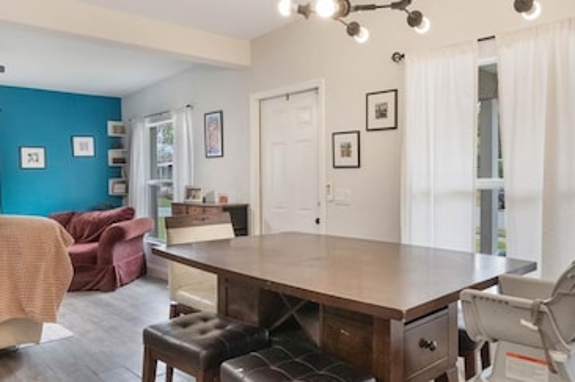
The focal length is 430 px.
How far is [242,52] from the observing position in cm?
444

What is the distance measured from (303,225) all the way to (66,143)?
185 inches

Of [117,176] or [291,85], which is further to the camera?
[117,176]

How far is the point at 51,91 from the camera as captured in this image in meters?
6.83

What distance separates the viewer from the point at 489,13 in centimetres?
245

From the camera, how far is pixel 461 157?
8.47 feet

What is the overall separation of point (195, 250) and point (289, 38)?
2.54 metres

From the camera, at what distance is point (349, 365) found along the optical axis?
59.4 inches

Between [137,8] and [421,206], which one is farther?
[137,8]

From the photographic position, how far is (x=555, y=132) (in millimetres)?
2135

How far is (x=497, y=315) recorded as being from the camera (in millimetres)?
1131

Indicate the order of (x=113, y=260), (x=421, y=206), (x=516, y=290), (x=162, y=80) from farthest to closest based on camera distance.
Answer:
1. (x=162, y=80)
2. (x=113, y=260)
3. (x=421, y=206)
4. (x=516, y=290)

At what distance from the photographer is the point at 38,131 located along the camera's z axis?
22.1 feet

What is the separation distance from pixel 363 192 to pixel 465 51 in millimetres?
1294

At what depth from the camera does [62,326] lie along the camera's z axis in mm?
3952

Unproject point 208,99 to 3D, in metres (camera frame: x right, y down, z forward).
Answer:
(-0.89, -1.07, 5.14)

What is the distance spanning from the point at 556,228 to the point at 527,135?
0.52m

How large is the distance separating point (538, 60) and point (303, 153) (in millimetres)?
2153

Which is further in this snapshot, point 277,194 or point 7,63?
point 7,63

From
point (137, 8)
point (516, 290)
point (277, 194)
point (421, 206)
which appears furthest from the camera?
point (277, 194)

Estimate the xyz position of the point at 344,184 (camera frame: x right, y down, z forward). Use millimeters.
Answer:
(486, -54, 3507)

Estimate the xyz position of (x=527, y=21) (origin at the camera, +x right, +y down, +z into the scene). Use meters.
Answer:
(1.33, -0.94, 2.25)

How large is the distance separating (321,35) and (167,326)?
2659 millimetres
